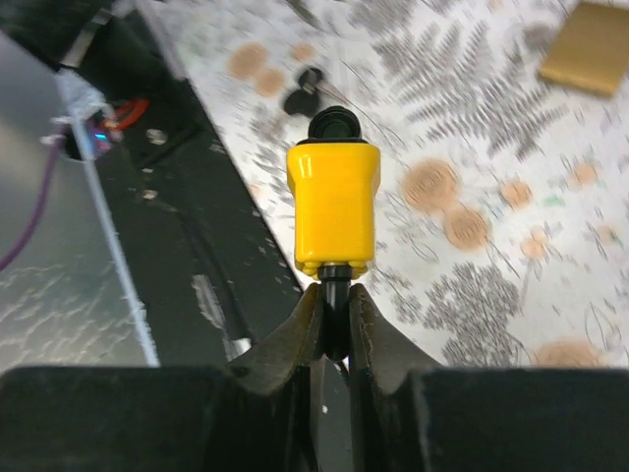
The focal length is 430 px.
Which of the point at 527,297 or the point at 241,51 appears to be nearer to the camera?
the point at 527,297

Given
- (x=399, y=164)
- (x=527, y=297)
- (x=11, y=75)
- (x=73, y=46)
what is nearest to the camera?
(x=527, y=297)

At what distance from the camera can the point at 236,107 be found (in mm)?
381

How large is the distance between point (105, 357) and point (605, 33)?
42.8 centimetres

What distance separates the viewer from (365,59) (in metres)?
0.349

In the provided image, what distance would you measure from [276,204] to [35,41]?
0.679ft

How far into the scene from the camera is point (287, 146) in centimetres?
34.8

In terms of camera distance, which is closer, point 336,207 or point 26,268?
point 336,207

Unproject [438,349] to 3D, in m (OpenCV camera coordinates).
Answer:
(0.077, 0.070, 0.258)

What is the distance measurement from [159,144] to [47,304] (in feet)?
0.559

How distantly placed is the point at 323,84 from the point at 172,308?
0.218 m

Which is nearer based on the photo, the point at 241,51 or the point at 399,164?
the point at 399,164

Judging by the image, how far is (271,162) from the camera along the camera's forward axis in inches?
13.71

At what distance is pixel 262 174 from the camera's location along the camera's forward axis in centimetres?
34.8

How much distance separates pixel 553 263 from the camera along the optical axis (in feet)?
0.820

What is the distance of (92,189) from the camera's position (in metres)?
0.408

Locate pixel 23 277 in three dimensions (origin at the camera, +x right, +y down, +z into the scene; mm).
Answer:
(-267, 38, 402)

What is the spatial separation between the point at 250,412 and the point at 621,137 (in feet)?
1.020

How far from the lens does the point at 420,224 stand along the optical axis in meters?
0.288

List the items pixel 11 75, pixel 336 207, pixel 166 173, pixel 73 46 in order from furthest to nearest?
pixel 11 75, pixel 166 173, pixel 73 46, pixel 336 207

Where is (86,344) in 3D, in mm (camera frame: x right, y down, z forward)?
(-183, 88, 351)

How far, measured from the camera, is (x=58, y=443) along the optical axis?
3.1 centimetres

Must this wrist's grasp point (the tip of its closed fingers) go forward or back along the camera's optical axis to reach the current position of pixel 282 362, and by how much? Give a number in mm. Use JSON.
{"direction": "back", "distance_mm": 69}

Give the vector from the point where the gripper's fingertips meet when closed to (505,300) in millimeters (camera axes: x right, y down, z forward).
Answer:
(109, 19, 104)

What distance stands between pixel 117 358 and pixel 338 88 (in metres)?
0.276

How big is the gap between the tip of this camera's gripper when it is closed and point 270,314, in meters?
0.165

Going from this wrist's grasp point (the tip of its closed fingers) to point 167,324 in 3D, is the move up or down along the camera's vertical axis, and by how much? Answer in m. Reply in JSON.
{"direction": "down", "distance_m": 0.048}
